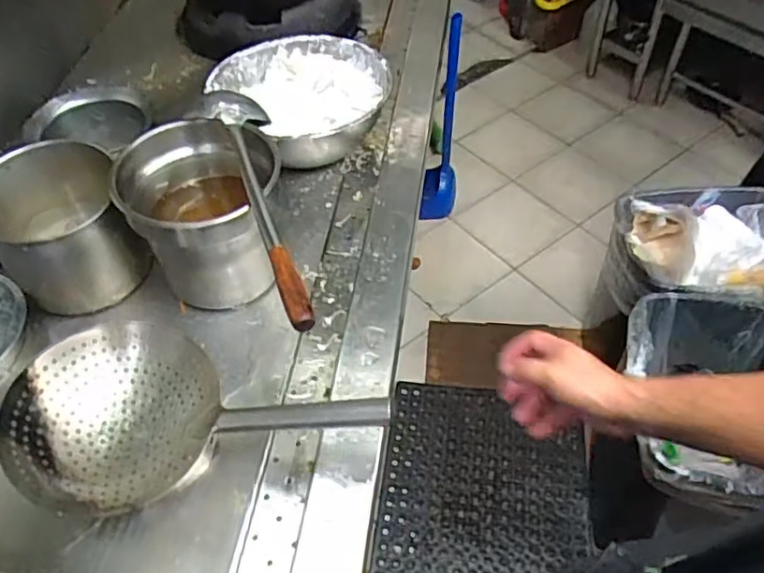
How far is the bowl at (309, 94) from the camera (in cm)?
121.3
